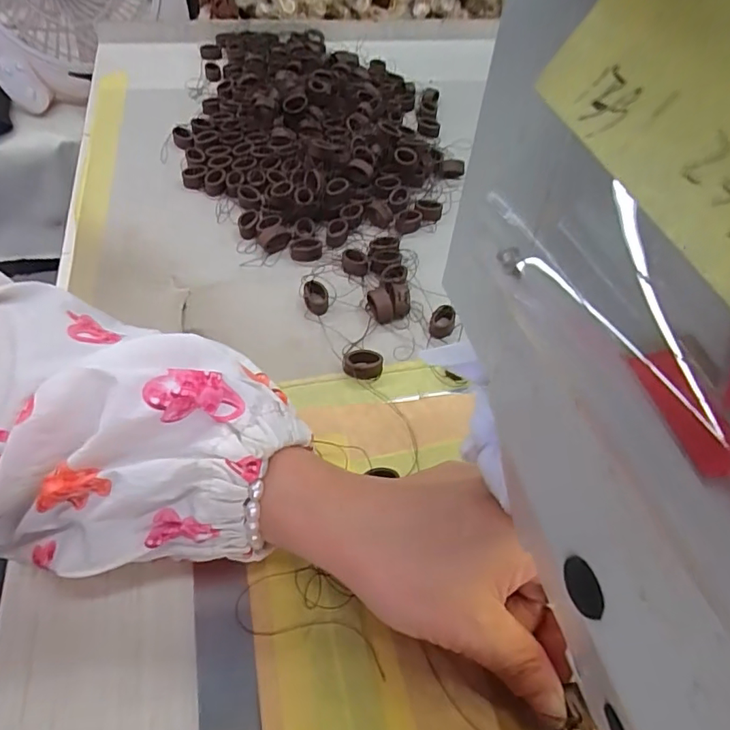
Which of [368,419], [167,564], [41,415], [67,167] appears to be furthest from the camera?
[67,167]

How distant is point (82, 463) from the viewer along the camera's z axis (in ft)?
0.591

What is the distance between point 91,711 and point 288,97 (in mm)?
435

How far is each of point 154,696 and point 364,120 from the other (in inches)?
17.29

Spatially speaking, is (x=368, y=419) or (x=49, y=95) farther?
(x=49, y=95)

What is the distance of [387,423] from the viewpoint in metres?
0.275

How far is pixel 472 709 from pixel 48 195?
658 millimetres

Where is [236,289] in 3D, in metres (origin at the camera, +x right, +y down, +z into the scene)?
(-0.081, -0.048, 0.331)

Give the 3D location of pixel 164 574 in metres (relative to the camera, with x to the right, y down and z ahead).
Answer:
(-0.087, 0.091, 0.226)

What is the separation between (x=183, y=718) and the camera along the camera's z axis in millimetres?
194

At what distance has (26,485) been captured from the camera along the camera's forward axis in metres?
0.186

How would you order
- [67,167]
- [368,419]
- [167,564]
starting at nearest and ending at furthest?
[167,564]
[368,419]
[67,167]

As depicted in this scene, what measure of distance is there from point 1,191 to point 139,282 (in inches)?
16.11

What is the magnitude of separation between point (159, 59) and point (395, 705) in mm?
606

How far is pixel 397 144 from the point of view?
1.380 ft

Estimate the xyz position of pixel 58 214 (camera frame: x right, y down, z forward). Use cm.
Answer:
(-36.3, -17.8, 62.0)

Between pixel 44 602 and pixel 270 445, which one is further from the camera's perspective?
pixel 44 602

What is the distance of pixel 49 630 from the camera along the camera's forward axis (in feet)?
0.697

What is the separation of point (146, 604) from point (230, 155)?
329 millimetres

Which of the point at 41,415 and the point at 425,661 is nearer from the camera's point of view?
the point at 41,415

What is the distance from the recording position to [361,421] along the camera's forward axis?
0.277 m

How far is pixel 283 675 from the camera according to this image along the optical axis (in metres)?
0.201

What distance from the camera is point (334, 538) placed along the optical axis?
18.3 centimetres
